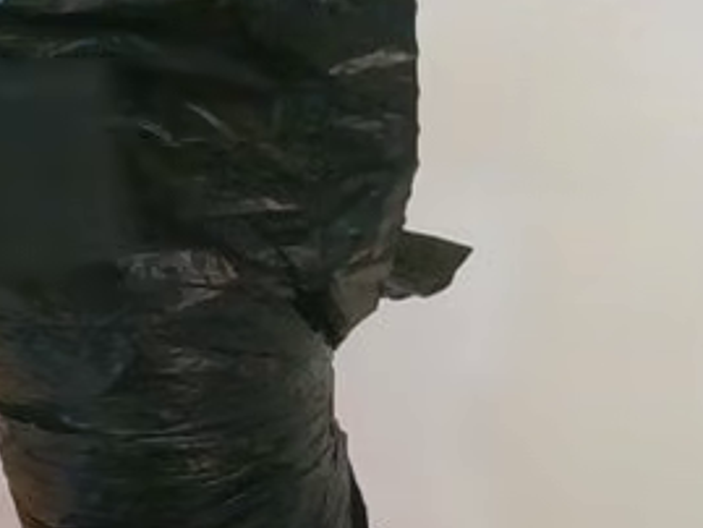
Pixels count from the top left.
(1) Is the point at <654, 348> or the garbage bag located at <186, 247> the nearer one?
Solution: the garbage bag located at <186, 247>
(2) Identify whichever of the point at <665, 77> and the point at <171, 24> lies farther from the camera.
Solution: the point at <665, 77>
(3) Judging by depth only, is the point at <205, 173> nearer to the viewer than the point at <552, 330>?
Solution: yep
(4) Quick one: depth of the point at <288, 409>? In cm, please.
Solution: 13 cm
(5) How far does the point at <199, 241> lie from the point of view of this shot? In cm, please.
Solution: 11 cm
